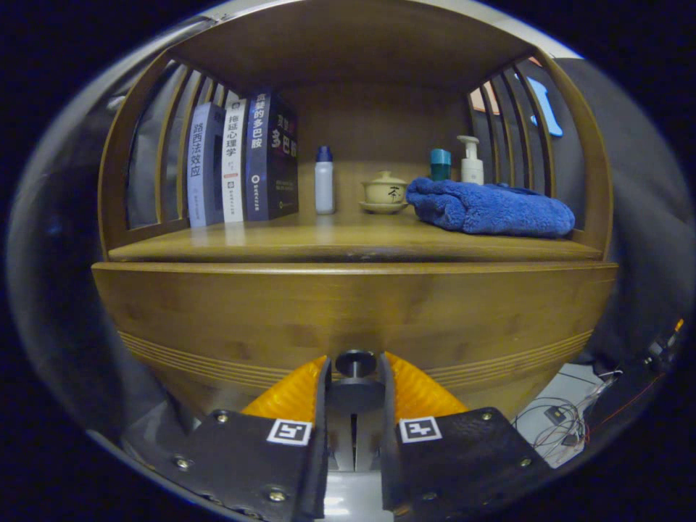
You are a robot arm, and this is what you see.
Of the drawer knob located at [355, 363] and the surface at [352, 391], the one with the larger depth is the drawer knob located at [355, 363].
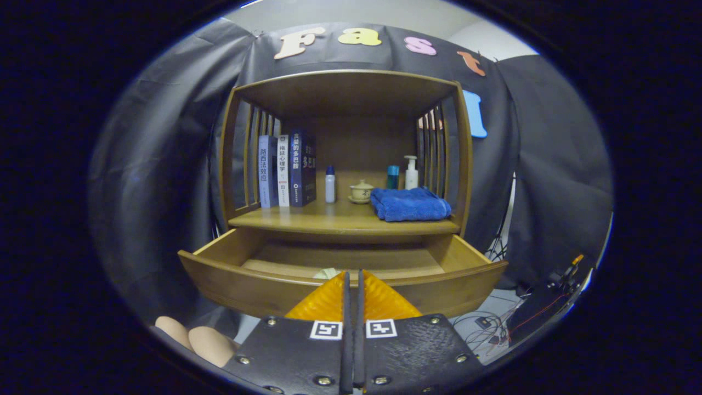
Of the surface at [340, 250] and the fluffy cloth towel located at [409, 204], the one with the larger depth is the surface at [340, 250].
